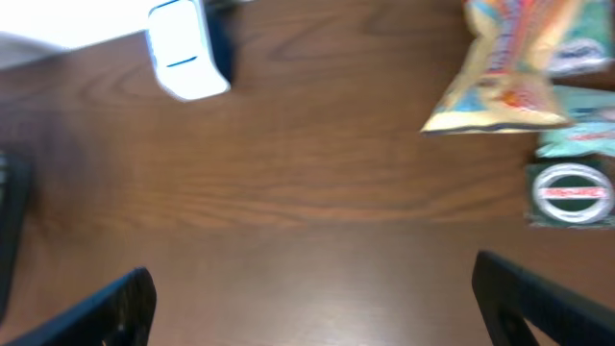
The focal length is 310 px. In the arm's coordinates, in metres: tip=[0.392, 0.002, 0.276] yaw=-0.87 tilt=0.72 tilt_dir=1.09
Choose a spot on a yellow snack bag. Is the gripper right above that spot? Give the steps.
Yellow snack bag: at (498, 100)
Going straight down, the gripper lands at: (384, 256)
Offset right in the picture ≈ 0.116 m
Offset up in the picture ≈ 0.143 m
Picture right, in the arm's axes = (cos(yaw), sin(yaw)) = (cos(-0.87), sin(-0.87)) = (0.645, -0.764)
Picture up, in the arm's axes = (-sin(yaw), cos(yaw)) = (0.764, 0.645)
Move = offset right × picture right + offset up × picture up = 0.116 × (0.645, -0.764) + 0.143 × (0.764, 0.645) = (0.184, 0.004) m
New position = tip + move = (0.392, 0.002) + (0.184, 0.004) = (0.576, 0.006) m
Distance to move = √(0.184² + 0.004²) = 0.184 m
Lined up (within 0.02 m)? 0.184 ≥ 0.02, so no
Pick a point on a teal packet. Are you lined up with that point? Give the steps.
Teal packet: at (581, 139)
Going straight down, the gripper lands at: (384, 256)
Offset right in the picture ≈ 0.191 m
Offset up in the picture ≈ 0.110 m
Picture right, in the arm's axes = (cos(yaw), sin(yaw)) = (cos(-0.87), sin(-0.87)) = (0.645, -0.764)
Picture up, in the arm's axes = (-sin(yaw), cos(yaw)) = (0.764, 0.645)
Move = offset right × picture right + offset up × picture up = 0.191 × (0.645, -0.764) + 0.110 × (0.764, 0.645) = (0.207, -0.075) m
New position = tip + move = (0.392, 0.002) + (0.207, -0.075) = (0.599, -0.073) m
Distance to move = √(0.207² + (-0.075)²) = 0.220 m
Lined up (within 0.02 m)? 0.220 ≥ 0.02, so no
